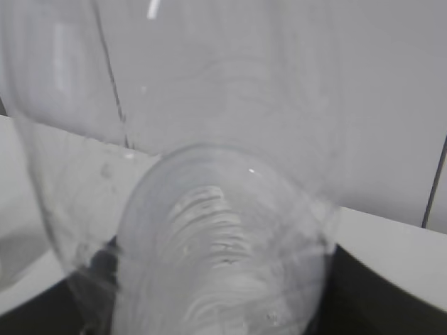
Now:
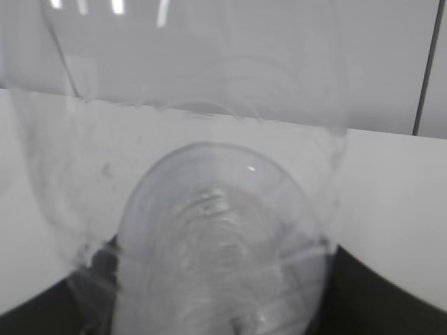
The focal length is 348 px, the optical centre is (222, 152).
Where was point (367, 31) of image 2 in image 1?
[387, 139]
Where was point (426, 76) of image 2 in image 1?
[435, 182]
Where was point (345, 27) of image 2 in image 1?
[369, 133]
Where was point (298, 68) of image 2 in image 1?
[327, 157]
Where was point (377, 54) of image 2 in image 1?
[395, 158]
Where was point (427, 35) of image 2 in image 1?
[437, 151]
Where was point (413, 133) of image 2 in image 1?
[422, 224]
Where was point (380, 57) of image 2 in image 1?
[397, 161]
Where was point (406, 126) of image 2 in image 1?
[416, 217]
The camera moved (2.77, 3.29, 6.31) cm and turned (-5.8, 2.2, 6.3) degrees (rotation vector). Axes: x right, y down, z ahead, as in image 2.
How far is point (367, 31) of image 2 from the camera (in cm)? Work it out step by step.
In image 1: (387, 139)
Lens distortion: small
With the camera's turn undone = (387, 139) rotated by (5.8, -2.2, -6.3) degrees = (368, 87)
Shift in y = 87 - 31 = 56 px
Pixels from centre = 87 - 152 = -65 px
Depth = (focal length × move down - pixels from centre × move ahead) / shift = (348 × 3.29 - (-65) × 6.31) / 56 = (1144.92 - (-410.15)) / 56 = 1555.07 / 56 = 27.8 cm
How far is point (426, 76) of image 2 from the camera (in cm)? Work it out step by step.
In image 1: (435, 182)
Lens distortion: small
With the camera's turn undone = (435, 182) rotated by (5.8, -2.2, -6.3) degrees = (417, 124)
Shift in y = 124 - 76 = 48 px
Pixels from centre = 124 - 152 = -28 px
Depth = (focal length × move down - pixels from centre × move ahead) / shift = (348 × 3.29 - (-28) × 6.31) / 48 = (1144.92 - (-176.68)) / 48 = 1321.6 / 48 = 27.5 cm
